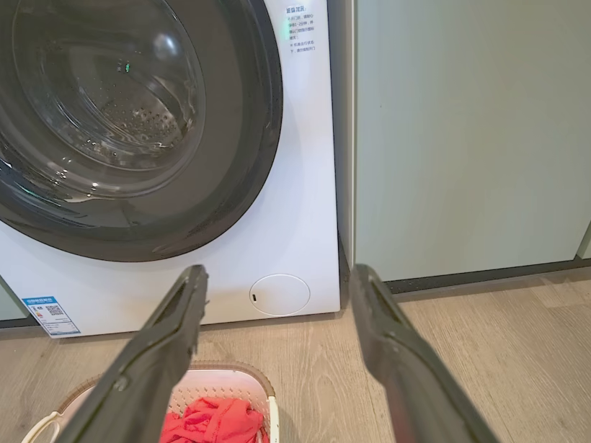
### How far is it from the point at (x=219, y=318) over to the basket at pixel (x=229, y=376)? [millimeters] Roughly is fine.
about 225 mm

### Is the point at (x=546, y=235) nearer the camera than the basket at pixel (x=229, y=376), or is it the reverse?
the basket at pixel (x=229, y=376)

### depth from camera for the point at (x=337, y=433)
[millimeters] Roughly is fine.
about 541 mm

### How far away from the viewer does the point at (x=219, y=318) sit? [millimeters] Roughly is fine.
about 688 mm

### How far is the point at (x=443, y=239) from where the picture was taken? [millimeters] Roughly is fine.
about 630 mm

### What's the as-the-crow-flies distance from the point at (x=67, y=187) to the point at (x=445, y=86)? [millimeters] Roughly is fine.
about 559 mm

### Please tell me the depth of the point at (x=67, y=187) as seen from the camera. [millimeters] Roughly is fine.
about 509 mm

